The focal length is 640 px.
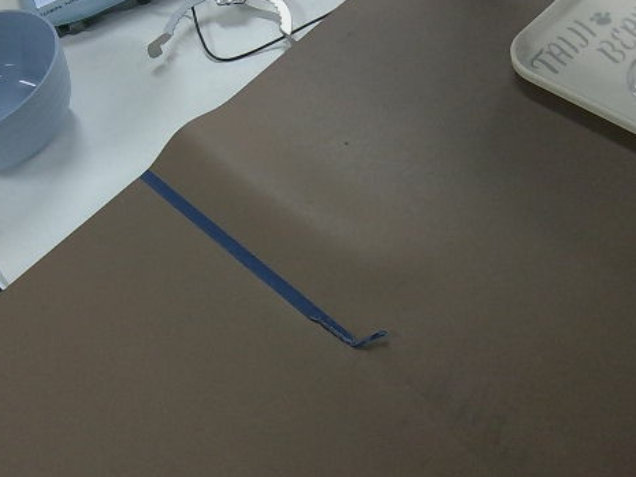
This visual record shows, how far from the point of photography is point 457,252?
0.429 metres

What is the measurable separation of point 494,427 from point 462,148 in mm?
202

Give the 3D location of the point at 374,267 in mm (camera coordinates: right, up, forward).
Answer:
(38, -19, 433)

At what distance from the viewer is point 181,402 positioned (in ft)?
1.332

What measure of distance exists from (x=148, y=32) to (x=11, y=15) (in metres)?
0.158

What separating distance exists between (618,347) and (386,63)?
0.285 meters

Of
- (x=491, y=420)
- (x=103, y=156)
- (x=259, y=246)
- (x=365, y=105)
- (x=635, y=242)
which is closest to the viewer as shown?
(x=491, y=420)

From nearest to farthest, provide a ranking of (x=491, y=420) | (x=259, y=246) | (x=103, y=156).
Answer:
(x=491, y=420)
(x=259, y=246)
(x=103, y=156)

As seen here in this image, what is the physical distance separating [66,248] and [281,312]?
0.605 feet

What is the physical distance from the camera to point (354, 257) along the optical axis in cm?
43.9

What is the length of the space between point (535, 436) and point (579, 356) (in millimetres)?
55

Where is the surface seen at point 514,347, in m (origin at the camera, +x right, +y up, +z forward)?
(0.118, -0.065, 0.389)

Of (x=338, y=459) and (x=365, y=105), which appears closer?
(x=338, y=459)

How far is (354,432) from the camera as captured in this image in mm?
379

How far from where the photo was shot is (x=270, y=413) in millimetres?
393

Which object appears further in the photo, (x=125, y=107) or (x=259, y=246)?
(x=125, y=107)

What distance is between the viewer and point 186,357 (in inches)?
16.59

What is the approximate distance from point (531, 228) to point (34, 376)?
1.148ft

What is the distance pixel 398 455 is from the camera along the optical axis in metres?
0.368

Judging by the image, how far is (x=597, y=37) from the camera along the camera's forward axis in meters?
0.504

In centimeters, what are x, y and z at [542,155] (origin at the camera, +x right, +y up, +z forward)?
(16.0, 6.0, 45.8)

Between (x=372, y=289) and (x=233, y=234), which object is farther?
(x=233, y=234)

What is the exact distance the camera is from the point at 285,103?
52.8 cm
